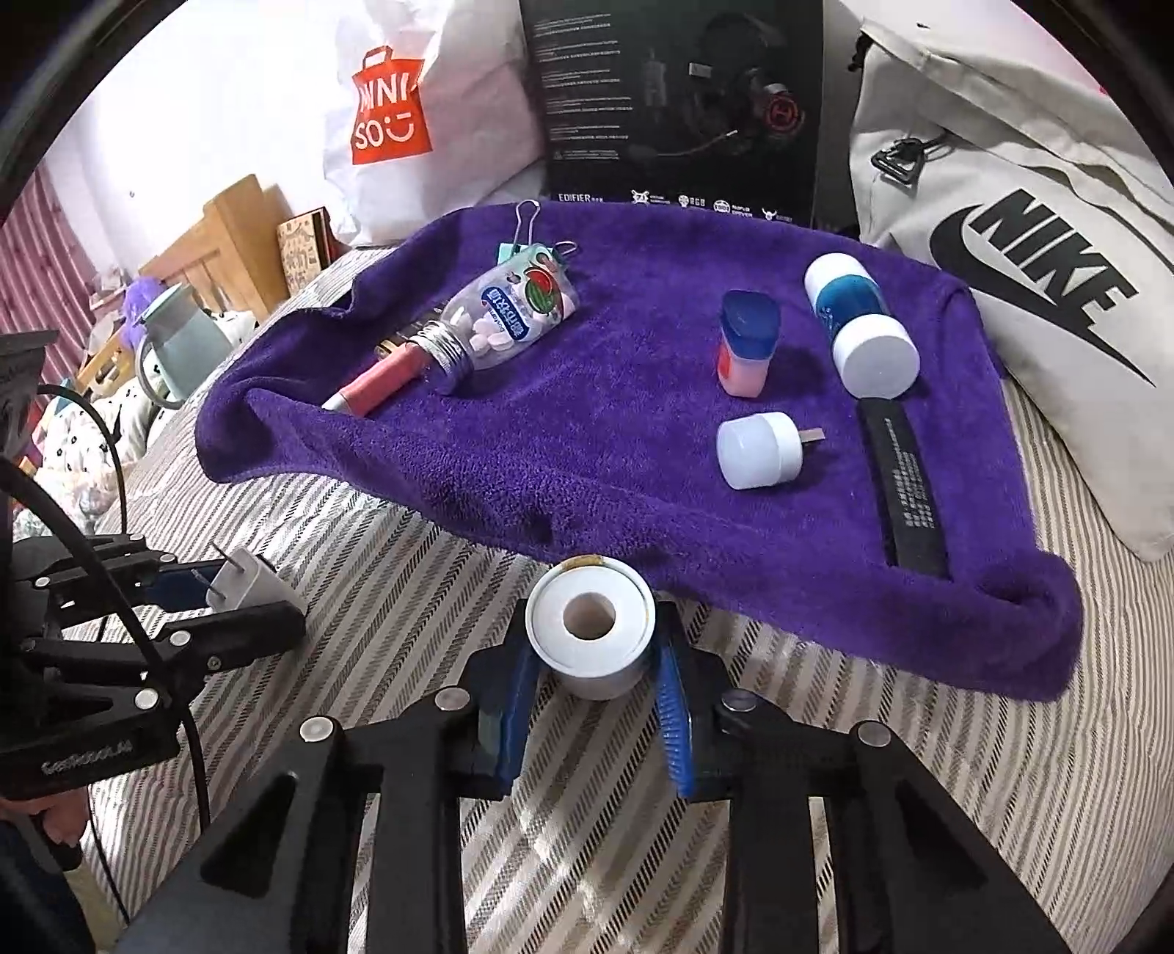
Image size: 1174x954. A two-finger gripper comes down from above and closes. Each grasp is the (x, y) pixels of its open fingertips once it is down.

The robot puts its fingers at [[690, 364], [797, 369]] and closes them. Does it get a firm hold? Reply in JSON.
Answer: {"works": true}

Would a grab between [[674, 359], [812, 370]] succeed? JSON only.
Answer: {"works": true}

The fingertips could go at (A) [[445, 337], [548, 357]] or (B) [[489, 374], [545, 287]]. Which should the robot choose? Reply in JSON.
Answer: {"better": "A", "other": "slips"}

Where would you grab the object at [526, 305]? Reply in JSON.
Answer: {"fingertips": [[429, 394], [583, 296]]}

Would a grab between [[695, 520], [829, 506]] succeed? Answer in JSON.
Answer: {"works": false, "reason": "slips"}

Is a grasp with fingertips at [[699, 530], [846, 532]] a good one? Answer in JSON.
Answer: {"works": false, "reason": "misses"}

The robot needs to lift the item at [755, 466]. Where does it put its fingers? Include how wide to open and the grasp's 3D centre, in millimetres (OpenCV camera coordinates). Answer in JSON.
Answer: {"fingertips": [[690, 471], [814, 467]], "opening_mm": 44, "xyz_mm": [52, -10, 143]}

